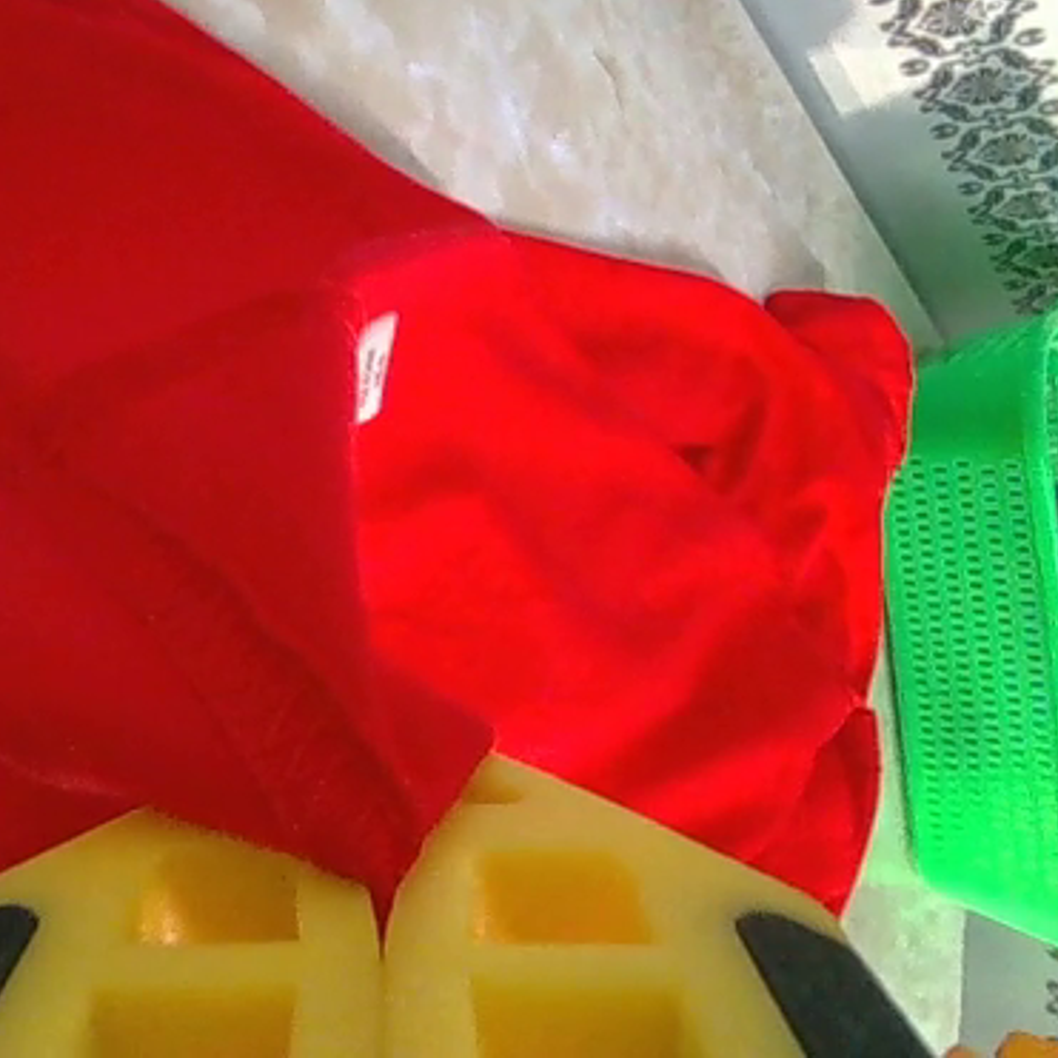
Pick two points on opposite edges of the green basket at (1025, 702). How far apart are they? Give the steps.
Real span ~ 32.3 cm
Edges: (999, 332), (1038, 935)
Span in pixels = sqrt((1038 - 999)**2 + (935 - 332)**2) = 604 px
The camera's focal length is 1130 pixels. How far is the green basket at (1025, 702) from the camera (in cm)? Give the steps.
Depth = focal length * real span / span in pixels = 1130 * 32.3 / 604 = 60.4 cm
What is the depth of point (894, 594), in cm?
62.5
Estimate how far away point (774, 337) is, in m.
0.472
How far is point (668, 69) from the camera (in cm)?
47.3
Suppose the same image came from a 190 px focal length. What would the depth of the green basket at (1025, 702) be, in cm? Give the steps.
Depth = focal length * real span / span in pixels = 190 * 32.3 / 604 = 10.2 cm
